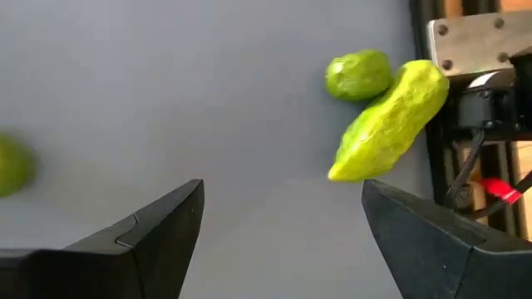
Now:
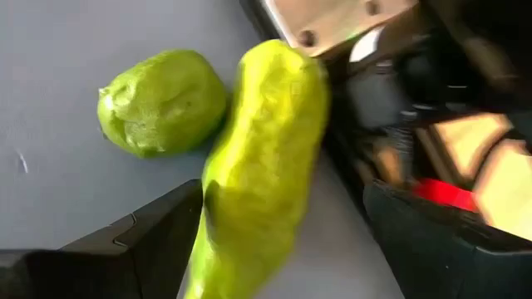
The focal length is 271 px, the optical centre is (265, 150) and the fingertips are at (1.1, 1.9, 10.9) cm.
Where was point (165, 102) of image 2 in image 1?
[365, 74]
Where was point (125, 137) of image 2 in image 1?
[338, 82]
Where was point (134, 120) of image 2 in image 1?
[348, 76]
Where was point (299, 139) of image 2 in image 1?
[420, 115]
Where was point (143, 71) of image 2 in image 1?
[362, 57]
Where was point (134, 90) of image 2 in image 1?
[356, 64]
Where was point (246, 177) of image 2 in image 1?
[388, 121]
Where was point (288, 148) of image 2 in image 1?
[413, 117]
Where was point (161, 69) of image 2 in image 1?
[369, 58]
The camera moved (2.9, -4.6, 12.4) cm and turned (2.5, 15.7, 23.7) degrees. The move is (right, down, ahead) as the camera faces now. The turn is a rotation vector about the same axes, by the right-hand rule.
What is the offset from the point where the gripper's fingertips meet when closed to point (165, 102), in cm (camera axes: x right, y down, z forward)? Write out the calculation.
Match in image 1: (365, 74)
Lens distortion: small
Corrected for the turn = (365, 74) rotated by (-2.5, -15.7, -23.7) degrees = (254, 72)
Disparity in x = 254 − 165 = 89 px
Pixels from centre = 254 − 265 = -11 px
Depth = (focal length × move right − pixels from centre × move ahead) ÷ disparity = (271 × 2.9 − (-11) × 12.4) ÷ 89 = (785.9 − (-136.4)) ÷ 89 = 922.3 ÷ 89 = 10.4 cm
Right of the camera = (x − centre x) × depth ÷ focal length = (165 − 265) × 10.4 ÷ 271 = -3.8 cm
Down from the camera = (y − centre y) × depth ÷ focal length = (102 − 150) × 10.4 ÷ 271 = -1.8 cm
Offset = (right, down, depth) − fingertips = (-3.8, -1.8, 10.4) − (1.1, 1.9, 10.9) = (-4.9, -3.7, -0.5) cm
Between the fingers? no
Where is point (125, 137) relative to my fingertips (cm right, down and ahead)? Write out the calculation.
Match in image 1: (338, 82)
Lens distortion: small
Corrected for the turn = (338, 82) rotated by (-2.5, -15.7, -23.7) degrees = (234, 88)
Disparity in x = 234 − 125 = 109 px
Pixels from centre = 234 − 265 = -31 px
Depth = (focal length × move right − pixels from centre × move ahead) ÷ disparity = (271 × 2.9 − (-31) × 12.4) ÷ 109 = (785.9 − (-384.4)) ÷ 109 = 1170.3 ÷ 109 = 10.7 cm
Right of the camera = (x − centre x) × depth ÷ focal length = (125 − 265) × 10.7 ÷ 271 = -5.5 cm
Down from the camera = (y − centre y) × depth ÷ focal length = (137 − 150) × 10.7 ÷ 271 = -0.5 cm
Offset = (right, down, depth) − fingertips = (-5.5, -0.5, 10.7) − (1.1, 1.9, 10.9) = (-6.6, -2.4, -0.2) cm
Between the fingers? no
